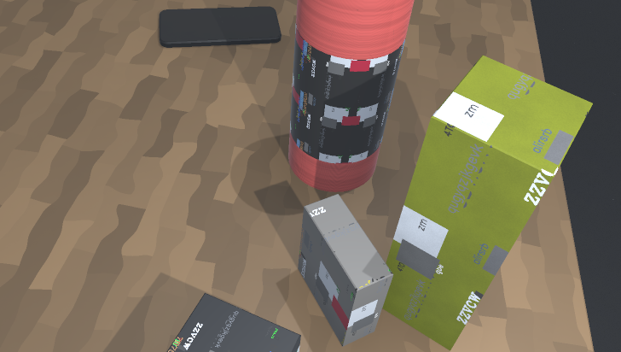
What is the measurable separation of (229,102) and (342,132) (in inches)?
7.02

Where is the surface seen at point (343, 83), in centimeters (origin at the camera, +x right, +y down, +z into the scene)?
(2.5, -7.2, 44.1)

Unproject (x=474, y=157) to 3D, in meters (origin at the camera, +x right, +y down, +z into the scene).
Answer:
(0.089, -0.010, 0.309)

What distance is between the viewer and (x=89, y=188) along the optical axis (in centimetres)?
52.4

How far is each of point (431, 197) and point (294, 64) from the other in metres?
0.183

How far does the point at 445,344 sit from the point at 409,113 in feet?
0.881

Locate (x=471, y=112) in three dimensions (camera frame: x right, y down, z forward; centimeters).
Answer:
(8.9, -3.5, 31.3)

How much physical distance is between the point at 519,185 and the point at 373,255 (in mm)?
123

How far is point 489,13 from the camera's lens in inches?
30.04

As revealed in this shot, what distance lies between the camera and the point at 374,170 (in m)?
0.562

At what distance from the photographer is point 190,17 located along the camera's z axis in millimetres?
694

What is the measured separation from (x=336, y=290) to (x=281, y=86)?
0.959 ft

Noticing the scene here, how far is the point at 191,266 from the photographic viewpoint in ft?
1.567

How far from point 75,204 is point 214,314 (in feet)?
0.710

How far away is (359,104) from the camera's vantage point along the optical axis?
0.459 metres

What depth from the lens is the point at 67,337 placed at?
431mm

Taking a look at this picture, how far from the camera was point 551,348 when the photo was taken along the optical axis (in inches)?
17.73

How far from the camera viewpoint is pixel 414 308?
435 millimetres
